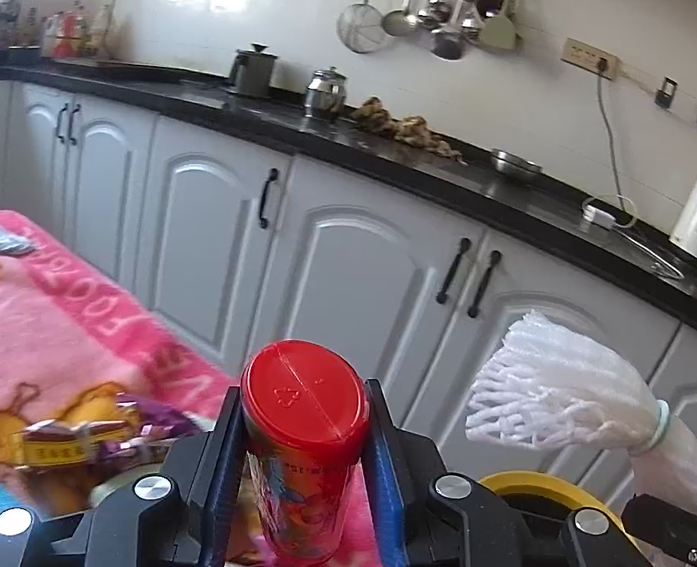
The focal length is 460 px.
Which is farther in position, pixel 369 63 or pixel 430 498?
pixel 369 63

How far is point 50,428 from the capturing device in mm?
253

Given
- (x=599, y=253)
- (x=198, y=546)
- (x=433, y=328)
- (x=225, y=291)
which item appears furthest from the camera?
(x=225, y=291)

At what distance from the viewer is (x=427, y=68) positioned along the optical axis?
1.249m

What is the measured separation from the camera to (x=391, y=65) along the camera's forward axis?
1288mm

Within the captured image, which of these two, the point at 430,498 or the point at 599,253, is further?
the point at 599,253

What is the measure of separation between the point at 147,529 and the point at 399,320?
0.832 m

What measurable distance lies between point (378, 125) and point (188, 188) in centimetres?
52.6

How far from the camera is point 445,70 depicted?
123.0 cm

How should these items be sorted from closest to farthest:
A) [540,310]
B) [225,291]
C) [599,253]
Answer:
[599,253] < [540,310] < [225,291]

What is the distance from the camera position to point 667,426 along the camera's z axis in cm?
13.6

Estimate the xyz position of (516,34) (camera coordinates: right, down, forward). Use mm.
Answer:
(493, -696, 1116)

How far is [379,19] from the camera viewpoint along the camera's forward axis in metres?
1.236

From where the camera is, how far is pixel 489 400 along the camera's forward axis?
0.511 feet

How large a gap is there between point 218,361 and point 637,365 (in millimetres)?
949

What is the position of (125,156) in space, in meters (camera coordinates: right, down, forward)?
(-0.574, -0.339, 1.080)

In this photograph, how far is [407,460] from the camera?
0.297 ft

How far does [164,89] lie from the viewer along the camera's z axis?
3.528ft

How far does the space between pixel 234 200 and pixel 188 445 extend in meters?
0.931

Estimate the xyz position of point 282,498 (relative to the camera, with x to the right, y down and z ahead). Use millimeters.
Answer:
(-16, 55, 109)

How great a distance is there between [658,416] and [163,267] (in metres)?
1.152

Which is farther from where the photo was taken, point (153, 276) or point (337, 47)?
point (337, 47)

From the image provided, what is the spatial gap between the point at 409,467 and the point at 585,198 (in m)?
1.257
